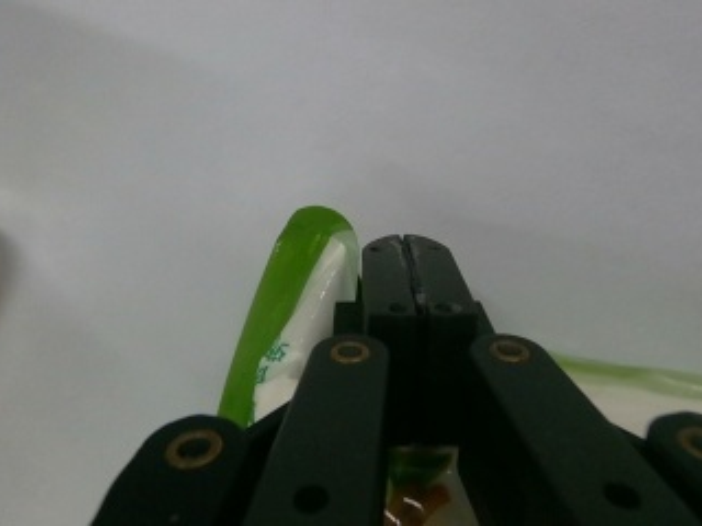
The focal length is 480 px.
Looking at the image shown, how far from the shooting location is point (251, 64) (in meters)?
0.145

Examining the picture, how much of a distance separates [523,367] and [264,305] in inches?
2.24

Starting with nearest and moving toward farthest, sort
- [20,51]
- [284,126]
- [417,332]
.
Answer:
[417,332] < [284,126] < [20,51]

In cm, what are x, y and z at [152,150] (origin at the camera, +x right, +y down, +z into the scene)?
(-6.0, -3.4, 14.8)

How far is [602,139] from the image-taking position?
112mm

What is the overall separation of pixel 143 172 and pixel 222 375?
7.0cm

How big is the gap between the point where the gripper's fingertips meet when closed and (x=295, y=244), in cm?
2.9

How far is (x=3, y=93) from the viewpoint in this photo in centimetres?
17.2

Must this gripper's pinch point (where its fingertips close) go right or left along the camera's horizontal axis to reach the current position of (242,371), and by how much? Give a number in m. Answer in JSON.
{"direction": "left", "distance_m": 0.037}

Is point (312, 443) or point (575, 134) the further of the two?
point (575, 134)

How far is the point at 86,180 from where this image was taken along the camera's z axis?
0.153m

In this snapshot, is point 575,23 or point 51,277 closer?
point 575,23

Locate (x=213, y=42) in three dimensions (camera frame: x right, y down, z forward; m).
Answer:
(-0.043, -0.069, 0.151)

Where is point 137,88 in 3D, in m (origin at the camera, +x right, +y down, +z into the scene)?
(-0.068, -0.056, 0.155)

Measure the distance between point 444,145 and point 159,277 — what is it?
0.285ft

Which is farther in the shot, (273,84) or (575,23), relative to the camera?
(273,84)

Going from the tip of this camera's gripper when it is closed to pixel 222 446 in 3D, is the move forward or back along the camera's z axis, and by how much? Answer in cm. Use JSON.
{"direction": "back", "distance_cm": 5.3}

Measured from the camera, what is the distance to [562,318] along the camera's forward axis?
10.6 cm

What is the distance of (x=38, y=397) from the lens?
0.140 m

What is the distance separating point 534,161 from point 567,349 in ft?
0.151

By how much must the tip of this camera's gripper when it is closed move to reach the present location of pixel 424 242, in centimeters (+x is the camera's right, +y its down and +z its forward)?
(0.4, -1.2, 0.5)

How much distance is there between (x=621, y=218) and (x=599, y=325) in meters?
0.026

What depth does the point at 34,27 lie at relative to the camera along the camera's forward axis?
175 mm

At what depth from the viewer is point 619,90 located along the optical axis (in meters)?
0.114

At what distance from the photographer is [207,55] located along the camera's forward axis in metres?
0.150

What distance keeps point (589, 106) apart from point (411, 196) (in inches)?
1.93

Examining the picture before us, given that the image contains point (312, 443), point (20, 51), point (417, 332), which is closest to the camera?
point (312, 443)
